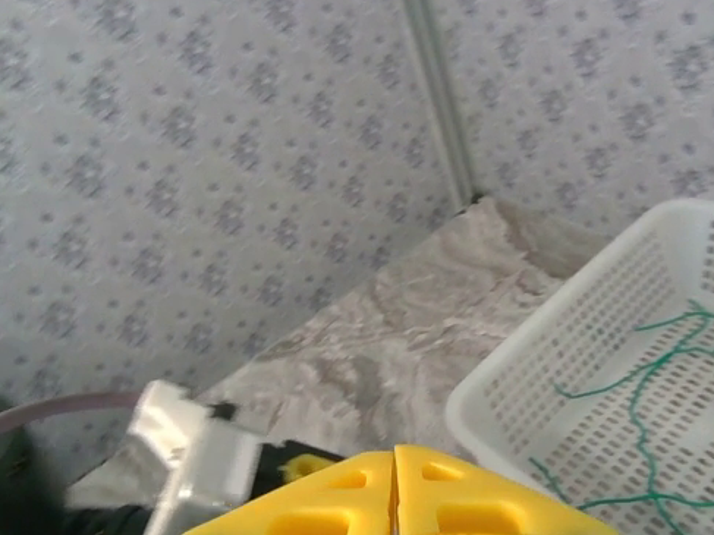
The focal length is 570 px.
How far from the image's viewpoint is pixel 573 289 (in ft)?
1.666

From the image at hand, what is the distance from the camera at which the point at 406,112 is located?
826 mm

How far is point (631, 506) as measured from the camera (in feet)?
1.451

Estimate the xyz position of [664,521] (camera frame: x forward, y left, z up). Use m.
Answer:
(0.425, -0.235, -0.194)

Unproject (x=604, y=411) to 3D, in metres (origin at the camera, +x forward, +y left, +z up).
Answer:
(0.514, -0.227, -0.132)

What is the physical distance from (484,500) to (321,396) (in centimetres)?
60.7

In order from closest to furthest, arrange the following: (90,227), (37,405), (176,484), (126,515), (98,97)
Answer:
(176,484) < (37,405) < (126,515) < (98,97) < (90,227)

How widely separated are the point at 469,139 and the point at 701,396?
503 mm

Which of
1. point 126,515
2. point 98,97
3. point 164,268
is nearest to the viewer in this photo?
point 126,515

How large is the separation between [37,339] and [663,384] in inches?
26.49

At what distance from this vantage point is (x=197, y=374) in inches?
31.57

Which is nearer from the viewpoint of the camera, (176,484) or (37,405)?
(176,484)

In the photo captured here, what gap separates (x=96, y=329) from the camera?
0.709 metres

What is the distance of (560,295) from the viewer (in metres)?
0.508

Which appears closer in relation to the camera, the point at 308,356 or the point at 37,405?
the point at 37,405

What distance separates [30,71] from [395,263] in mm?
488

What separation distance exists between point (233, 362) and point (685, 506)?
59.0 cm

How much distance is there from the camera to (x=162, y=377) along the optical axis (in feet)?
2.556

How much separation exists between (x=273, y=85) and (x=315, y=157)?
0.366ft

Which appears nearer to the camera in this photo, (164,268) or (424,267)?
(164,268)

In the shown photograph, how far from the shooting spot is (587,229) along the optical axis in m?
0.736

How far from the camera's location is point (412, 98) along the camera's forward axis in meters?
0.823

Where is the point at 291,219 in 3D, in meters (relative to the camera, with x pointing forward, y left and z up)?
(0.793, 0.090, 0.067)
